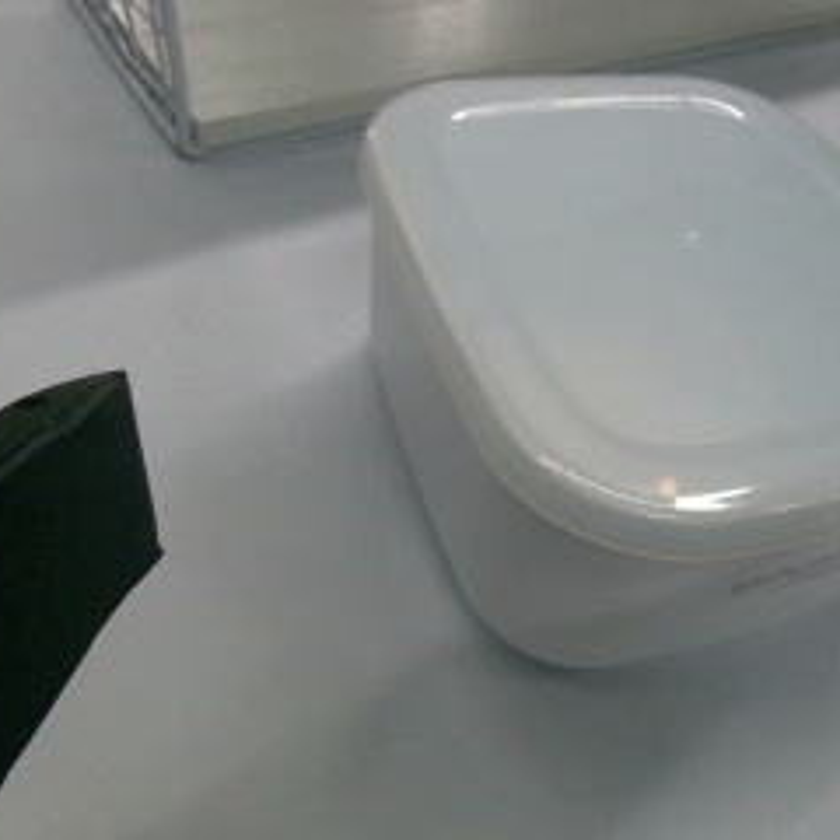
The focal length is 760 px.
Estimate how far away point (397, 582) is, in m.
0.161
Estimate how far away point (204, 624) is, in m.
0.150
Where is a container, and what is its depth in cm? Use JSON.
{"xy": [670, 330], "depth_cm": 13.8}
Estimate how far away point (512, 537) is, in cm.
13.8
